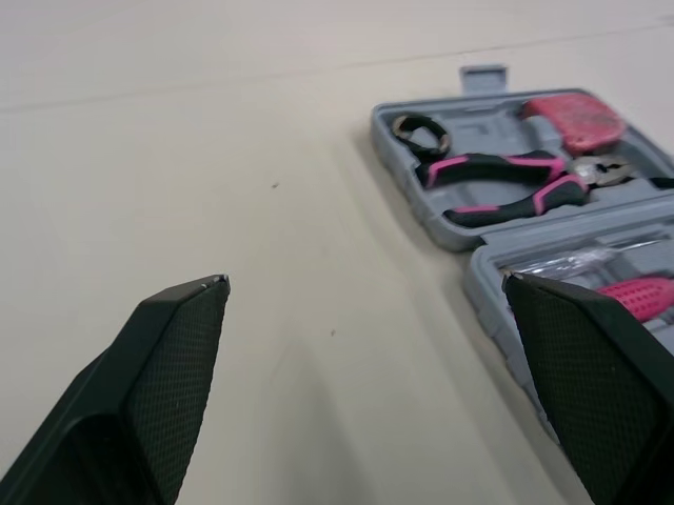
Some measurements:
Not the pixel distance, the real one: how far is the point at x=381, y=469 from the point at x=623, y=281 in inches?
Answer:
roughly 6.5 inches
How far from the camera would you say the point at x=271, y=415 is in inches?
Answer:
Approximately 6.2 inches.
Which is farther out, the point at x=479, y=368 or the point at x=101, y=363?
Answer:
The point at x=479, y=368 lies farther out.
Which sits closer to the camera, the point at x=381, y=469 or the point at x=623, y=281, in this frame?
Answer:
That's the point at x=381, y=469.
delta depth the point at x=561, y=118 vs the point at x=639, y=201 in inches?
Answer:
I'd say 1.8 inches.
How much distance lies between the point at x=639, y=201 and the point at x=479, y=368, point to point in inches?
Answer:
6.8 inches
